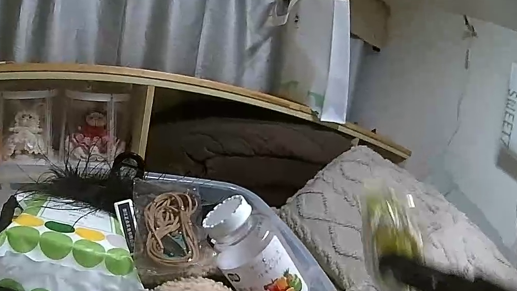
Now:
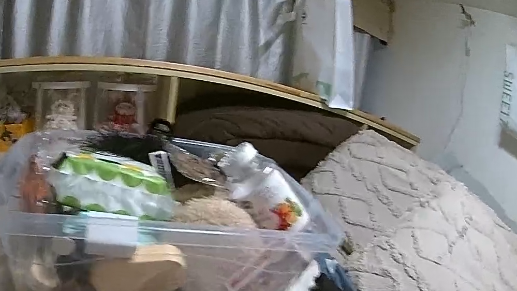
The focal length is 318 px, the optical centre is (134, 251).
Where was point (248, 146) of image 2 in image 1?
[240, 200]
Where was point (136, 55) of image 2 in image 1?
[110, 59]
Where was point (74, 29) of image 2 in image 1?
[43, 29]
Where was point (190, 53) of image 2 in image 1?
[169, 56]
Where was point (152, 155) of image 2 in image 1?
[118, 205]
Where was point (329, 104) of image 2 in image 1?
[321, 117]
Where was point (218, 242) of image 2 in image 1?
out of view
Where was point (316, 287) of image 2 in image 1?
out of view
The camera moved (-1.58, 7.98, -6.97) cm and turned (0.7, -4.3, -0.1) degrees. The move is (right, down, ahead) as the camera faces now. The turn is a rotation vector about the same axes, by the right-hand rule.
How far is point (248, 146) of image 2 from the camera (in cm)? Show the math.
Match in image 1: (240, 200)
Lens distortion: too large to triangulate
Depth ≈ 32.2 cm
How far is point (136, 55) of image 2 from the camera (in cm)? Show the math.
Match in image 1: (110, 59)
Lens distortion: too large to triangulate
Depth ≈ 97.7 cm
